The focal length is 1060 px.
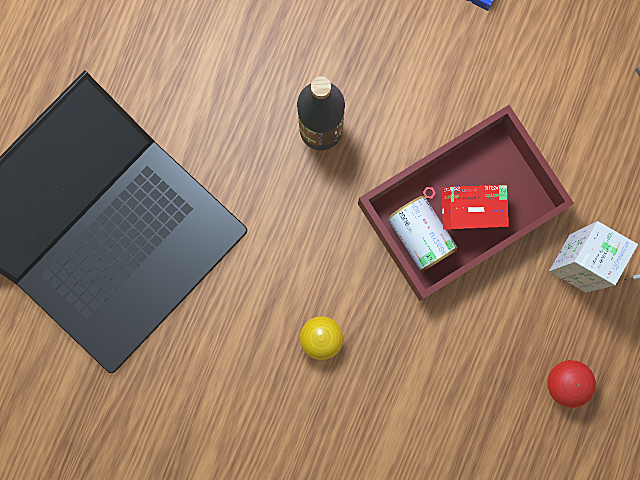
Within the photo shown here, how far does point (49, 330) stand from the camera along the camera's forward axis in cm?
183.4

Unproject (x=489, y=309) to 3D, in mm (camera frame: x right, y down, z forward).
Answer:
(293, 120, 1836)

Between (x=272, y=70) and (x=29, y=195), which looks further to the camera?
(x=272, y=70)

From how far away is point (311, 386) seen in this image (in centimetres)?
182.3

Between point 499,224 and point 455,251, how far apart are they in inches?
4.00

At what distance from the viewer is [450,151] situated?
1.83 metres

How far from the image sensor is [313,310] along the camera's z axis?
1.84m

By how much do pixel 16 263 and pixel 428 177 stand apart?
0.72 m

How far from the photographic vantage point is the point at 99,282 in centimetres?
182.9

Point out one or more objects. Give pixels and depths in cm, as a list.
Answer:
- box (593, 257): 165.4 cm
- can (422, 233): 177.3 cm

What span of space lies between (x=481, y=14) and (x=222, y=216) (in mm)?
584

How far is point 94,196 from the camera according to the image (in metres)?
1.84

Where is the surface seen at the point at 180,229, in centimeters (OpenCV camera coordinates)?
(-24.1, -1.8, 184.0)

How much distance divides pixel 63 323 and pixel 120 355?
0.370ft

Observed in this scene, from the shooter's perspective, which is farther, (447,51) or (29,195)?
(447,51)

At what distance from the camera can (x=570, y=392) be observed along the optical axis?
1.75 m

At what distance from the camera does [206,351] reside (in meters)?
1.83
